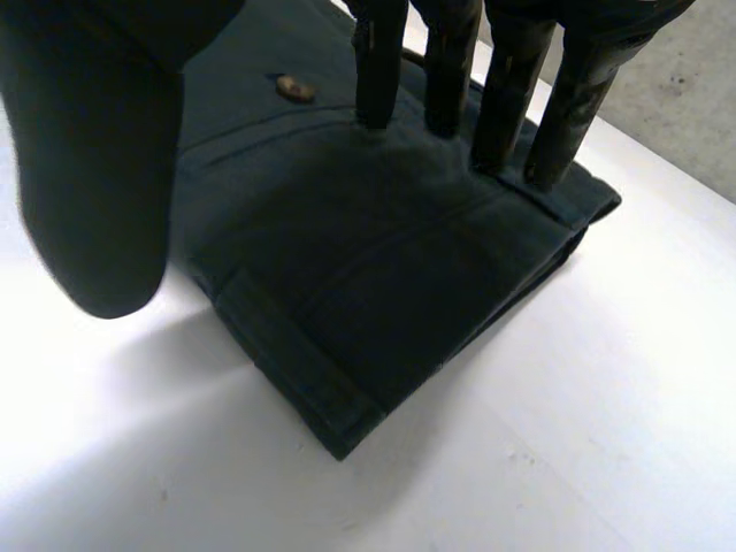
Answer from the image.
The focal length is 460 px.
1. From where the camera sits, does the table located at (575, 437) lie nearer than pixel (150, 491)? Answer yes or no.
no
